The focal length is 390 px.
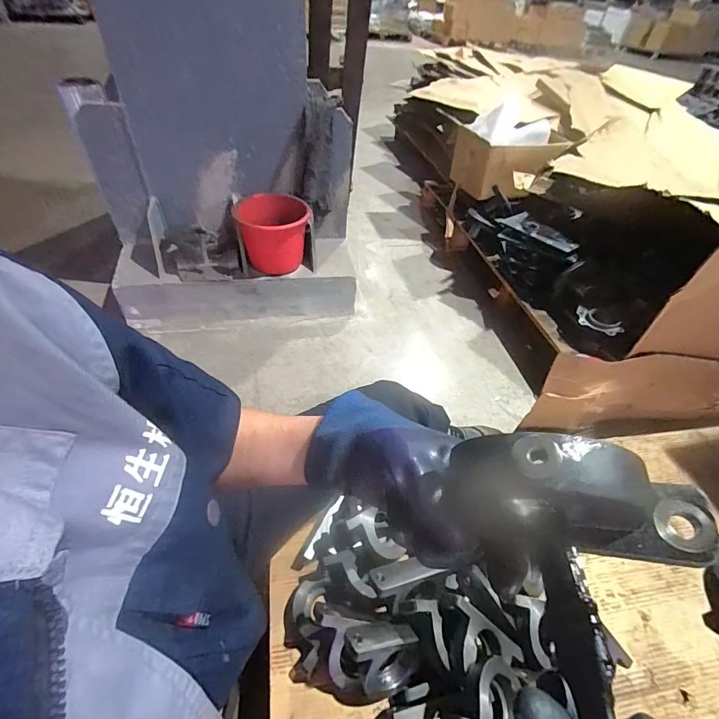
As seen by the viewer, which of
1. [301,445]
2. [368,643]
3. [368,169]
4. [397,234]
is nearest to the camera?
[301,445]

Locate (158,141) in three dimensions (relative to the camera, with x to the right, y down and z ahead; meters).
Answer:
(-0.638, -0.693, 1.229)

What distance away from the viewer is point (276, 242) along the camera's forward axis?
1107mm

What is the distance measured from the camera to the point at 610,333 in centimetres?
106.7

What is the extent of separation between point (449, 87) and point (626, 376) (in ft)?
5.874

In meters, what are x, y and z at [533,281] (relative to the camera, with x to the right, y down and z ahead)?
(0.569, -0.255, 1.263)

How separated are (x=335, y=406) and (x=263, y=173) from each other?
1090 millimetres

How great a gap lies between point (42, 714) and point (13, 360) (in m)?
0.121

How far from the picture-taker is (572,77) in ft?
6.187

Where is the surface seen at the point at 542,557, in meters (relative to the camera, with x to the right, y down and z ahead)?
(0.101, 0.109, 0.214)

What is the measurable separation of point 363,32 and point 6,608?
1654 mm

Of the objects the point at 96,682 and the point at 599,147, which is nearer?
the point at 96,682

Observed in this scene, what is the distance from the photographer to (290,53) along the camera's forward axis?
997 mm

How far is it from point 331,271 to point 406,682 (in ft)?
3.368

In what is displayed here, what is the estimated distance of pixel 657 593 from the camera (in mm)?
665

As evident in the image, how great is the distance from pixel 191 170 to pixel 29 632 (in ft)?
4.362

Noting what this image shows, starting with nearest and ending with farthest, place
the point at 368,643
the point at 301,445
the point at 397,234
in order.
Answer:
the point at 301,445, the point at 368,643, the point at 397,234

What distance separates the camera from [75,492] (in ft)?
0.561

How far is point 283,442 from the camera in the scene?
0.326 metres

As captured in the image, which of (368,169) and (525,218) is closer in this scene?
(525,218)

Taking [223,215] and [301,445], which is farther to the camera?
[223,215]

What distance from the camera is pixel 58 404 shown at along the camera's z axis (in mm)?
162

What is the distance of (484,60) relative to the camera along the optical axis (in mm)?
2224
